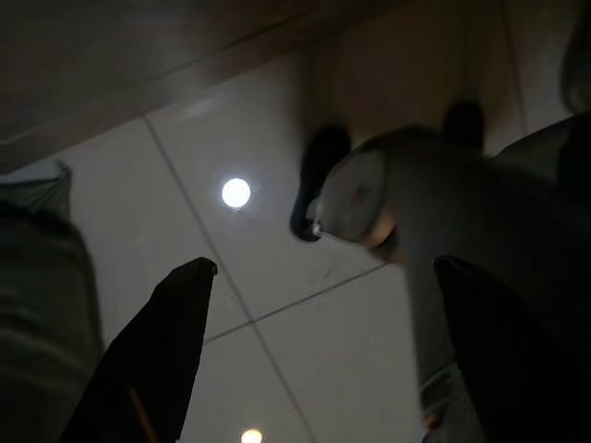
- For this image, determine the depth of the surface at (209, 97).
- roughly 547 mm
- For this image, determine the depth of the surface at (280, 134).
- roughly 574 mm
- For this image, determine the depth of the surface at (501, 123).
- roughly 606 mm
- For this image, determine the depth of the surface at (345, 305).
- roughly 680 mm
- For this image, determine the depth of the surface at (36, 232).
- roughly 544 mm
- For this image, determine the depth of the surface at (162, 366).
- roughly 70 mm
